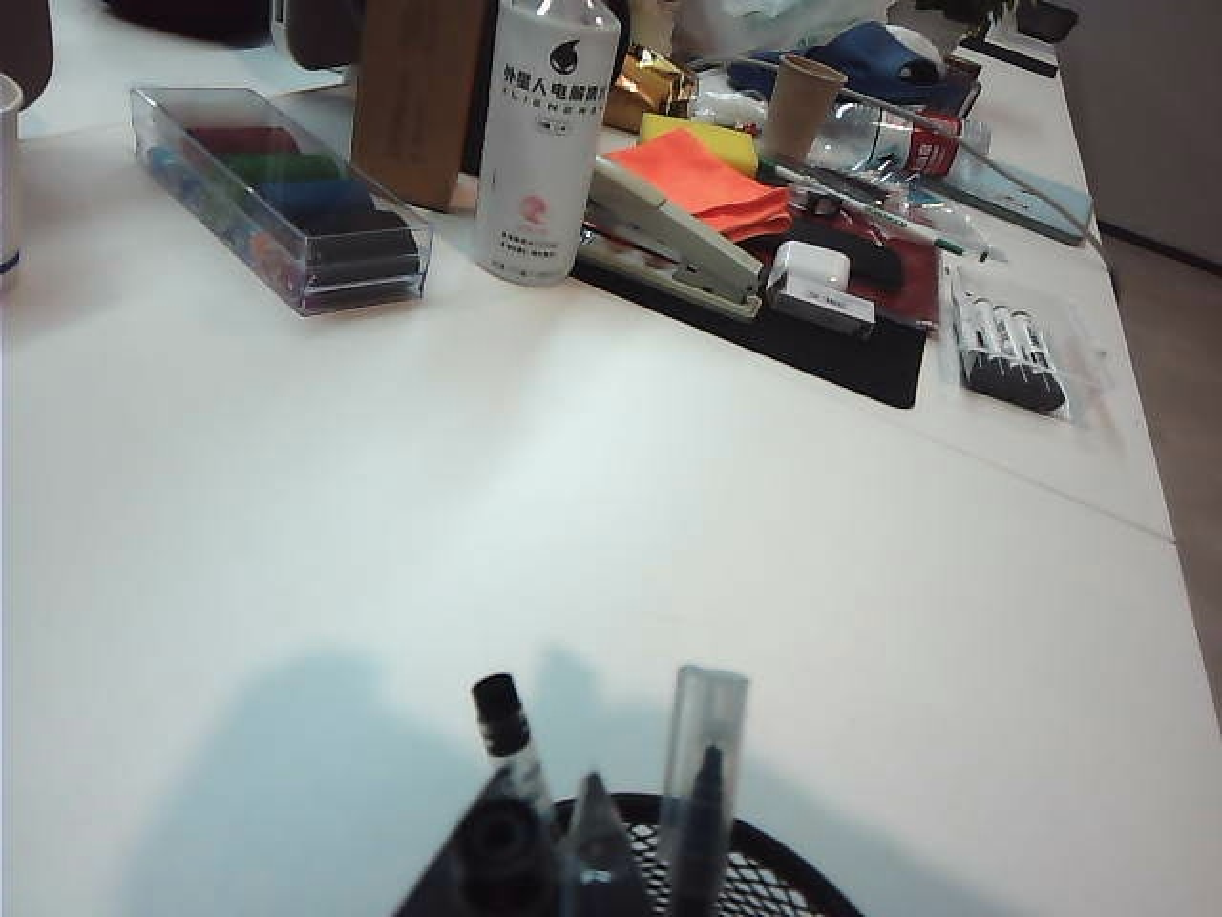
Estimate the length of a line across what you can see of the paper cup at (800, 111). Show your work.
True span ≈ 5.7 cm
Edge pixels: (771, 102), (823, 119)
Span in the image = √((823 − 771)² + (119 − 102)²) = 55 px
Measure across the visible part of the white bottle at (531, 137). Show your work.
True span ≈ 6.1 cm
Edge pixels: (486, 132), (594, 146)
Span in the image = √((594 − 486)² + (146 − 132)²) = 109 px
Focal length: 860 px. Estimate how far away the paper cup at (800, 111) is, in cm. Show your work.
Distance = focal length × true span ÷ span in the image = 860 × 5.7 ÷ 55 = 89.1 cm
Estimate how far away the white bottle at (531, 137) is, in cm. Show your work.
Distance = focal length × true span ÷ span in the image = 860 × 6.1 ÷ 109 = 48.1 cm
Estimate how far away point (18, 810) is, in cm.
22.2
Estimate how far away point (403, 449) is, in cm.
38.0
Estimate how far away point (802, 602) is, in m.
0.368
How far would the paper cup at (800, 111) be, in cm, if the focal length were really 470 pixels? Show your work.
Distance = focal length × true span ÷ span in the image = 470 × 5.7 ÷ 55 = 48.7 cm
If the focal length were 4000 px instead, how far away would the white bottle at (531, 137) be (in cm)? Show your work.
Distance = focal length × true span ÷ span in the image = 4000 × 6.1 ÷ 109 = 223.9 cm
